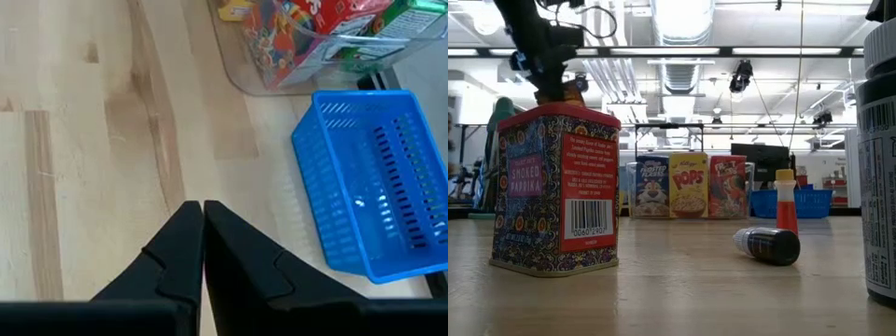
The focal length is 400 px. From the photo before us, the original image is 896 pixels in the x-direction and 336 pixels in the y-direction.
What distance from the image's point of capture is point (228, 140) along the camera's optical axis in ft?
1.169

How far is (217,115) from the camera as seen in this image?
361 mm

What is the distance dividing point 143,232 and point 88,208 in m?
0.045

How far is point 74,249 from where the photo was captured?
10.76 inches

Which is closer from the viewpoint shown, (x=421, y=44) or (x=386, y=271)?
(x=386, y=271)

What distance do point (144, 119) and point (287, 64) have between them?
135 millimetres

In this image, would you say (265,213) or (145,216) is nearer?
(145,216)

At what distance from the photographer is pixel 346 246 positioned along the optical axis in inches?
12.70

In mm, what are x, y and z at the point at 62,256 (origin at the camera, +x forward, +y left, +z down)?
(268, 113, 62)

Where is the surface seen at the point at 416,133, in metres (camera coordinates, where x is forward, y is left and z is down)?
(0.377, -0.170, -0.031)

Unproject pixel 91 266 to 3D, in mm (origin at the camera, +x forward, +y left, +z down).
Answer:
(274, 93, 70)

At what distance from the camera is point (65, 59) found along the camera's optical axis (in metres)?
0.317

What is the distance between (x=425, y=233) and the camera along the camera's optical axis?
0.372 meters

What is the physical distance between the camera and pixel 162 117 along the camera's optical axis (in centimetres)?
33.6

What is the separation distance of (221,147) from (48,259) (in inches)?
6.61

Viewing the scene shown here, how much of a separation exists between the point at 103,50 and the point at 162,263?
0.305 m

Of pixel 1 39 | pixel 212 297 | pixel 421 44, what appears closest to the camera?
pixel 212 297

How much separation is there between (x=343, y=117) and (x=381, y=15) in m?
0.093

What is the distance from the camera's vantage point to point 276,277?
2.64 inches

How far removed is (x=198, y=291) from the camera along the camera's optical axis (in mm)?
63

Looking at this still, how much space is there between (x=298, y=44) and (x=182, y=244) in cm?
29.3

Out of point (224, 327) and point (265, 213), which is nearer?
point (224, 327)

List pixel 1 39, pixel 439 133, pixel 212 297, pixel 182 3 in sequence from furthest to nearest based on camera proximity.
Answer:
pixel 439 133
pixel 182 3
pixel 1 39
pixel 212 297
